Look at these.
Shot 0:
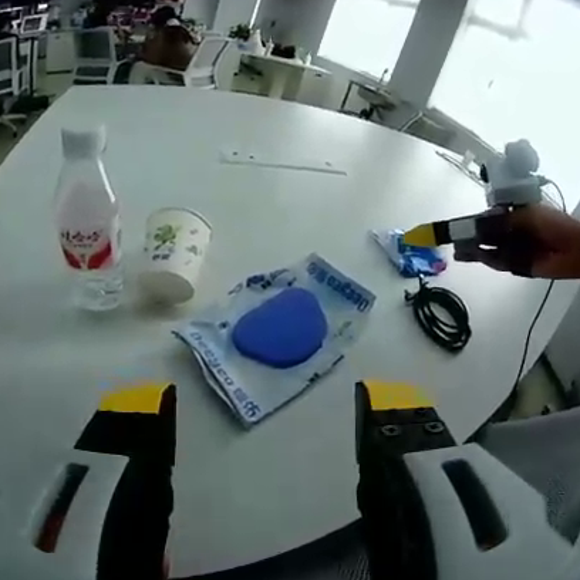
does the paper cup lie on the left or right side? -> left
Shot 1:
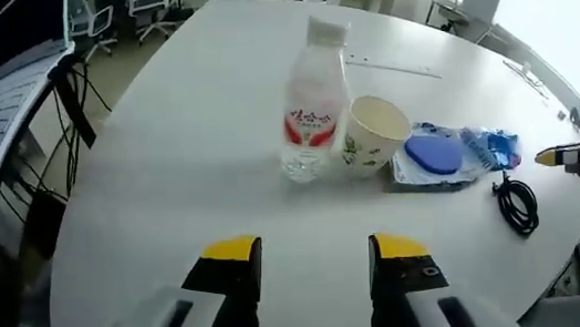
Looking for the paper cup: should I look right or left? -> right
